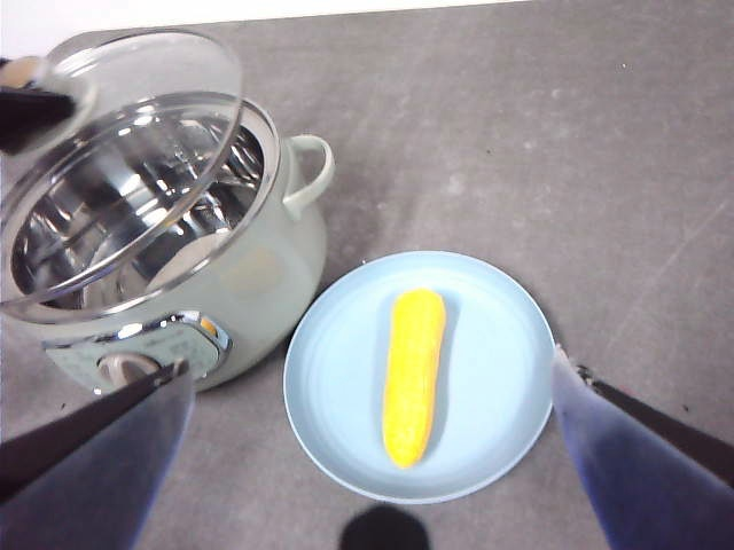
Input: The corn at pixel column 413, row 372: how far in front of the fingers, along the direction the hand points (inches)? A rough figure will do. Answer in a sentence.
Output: The forward distance from the fingertips along the gripper's axis to the corn at pixel column 413, row 372 is 8in.
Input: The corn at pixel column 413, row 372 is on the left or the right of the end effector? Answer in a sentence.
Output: The side of the gripper that the corn at pixel column 413, row 372 is on is the right.
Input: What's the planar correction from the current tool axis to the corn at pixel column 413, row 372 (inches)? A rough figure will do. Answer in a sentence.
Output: The alignment correction needed for the corn at pixel column 413, row 372 in the gripper's own frame is 1in right and 5in down.
